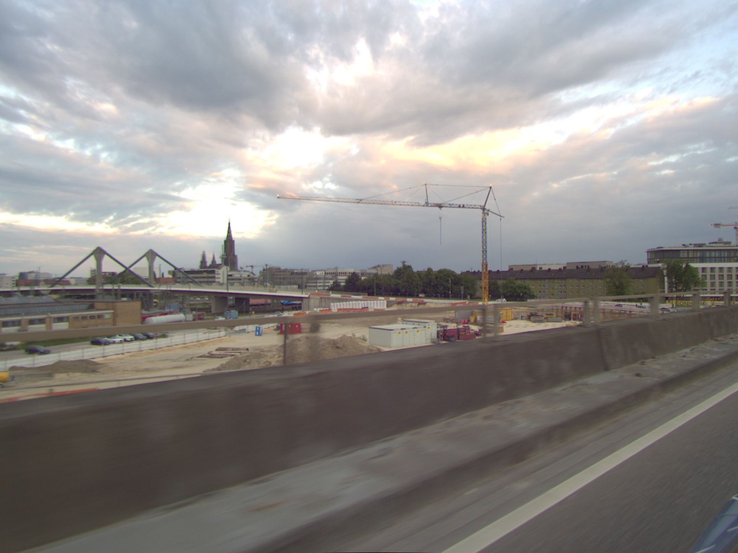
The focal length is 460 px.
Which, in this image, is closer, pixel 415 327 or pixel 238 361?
pixel 238 361

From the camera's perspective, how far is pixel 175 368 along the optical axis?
2323 inches

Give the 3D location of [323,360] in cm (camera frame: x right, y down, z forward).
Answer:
(-460, 823, 4683)

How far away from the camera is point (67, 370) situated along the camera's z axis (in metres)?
60.8

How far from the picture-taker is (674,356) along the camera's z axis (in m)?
7.06

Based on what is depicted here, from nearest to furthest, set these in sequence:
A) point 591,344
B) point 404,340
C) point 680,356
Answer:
1. point 591,344
2. point 680,356
3. point 404,340

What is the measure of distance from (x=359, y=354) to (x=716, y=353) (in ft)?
138

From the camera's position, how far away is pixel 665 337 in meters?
7.56

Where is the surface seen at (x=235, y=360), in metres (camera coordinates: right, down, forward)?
(-13.91, 8.40, 48.11)

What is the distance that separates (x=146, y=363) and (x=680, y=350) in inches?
2997

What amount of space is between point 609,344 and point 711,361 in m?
1.99

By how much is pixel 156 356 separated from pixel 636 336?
8380 cm

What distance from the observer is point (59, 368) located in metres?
60.6

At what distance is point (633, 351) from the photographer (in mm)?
6710

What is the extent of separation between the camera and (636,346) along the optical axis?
6.79 meters

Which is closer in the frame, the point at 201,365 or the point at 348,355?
the point at 348,355

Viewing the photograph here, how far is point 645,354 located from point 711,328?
11.1ft

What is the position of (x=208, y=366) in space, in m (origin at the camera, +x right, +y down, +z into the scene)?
(-20.93, 11.37, 60.32)

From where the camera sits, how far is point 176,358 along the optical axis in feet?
250

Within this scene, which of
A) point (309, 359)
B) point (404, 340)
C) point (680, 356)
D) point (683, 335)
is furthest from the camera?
point (404, 340)

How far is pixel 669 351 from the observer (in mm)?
7510

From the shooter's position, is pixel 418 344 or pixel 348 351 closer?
pixel 348 351

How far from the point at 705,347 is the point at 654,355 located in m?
1.84
